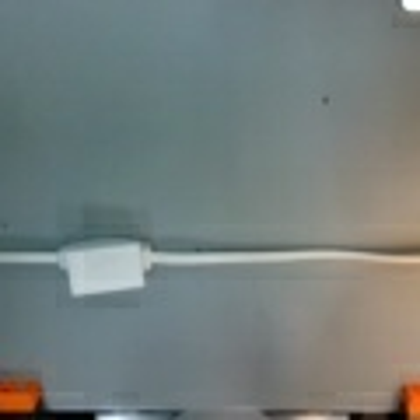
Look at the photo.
gripper opening for the small white inline block (mm)	32
the small white inline block max extent (mm)	48
